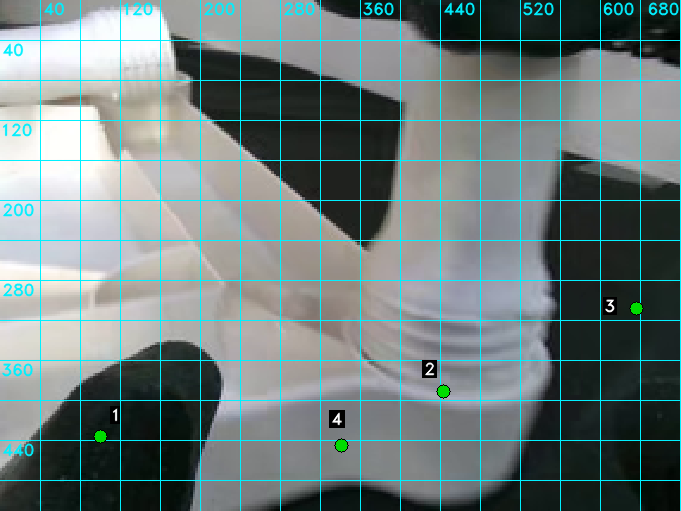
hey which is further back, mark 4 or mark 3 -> mark 3
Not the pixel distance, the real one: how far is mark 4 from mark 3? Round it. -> 19 cm
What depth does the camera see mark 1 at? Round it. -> 7 cm
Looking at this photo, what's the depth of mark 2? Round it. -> 16 cm
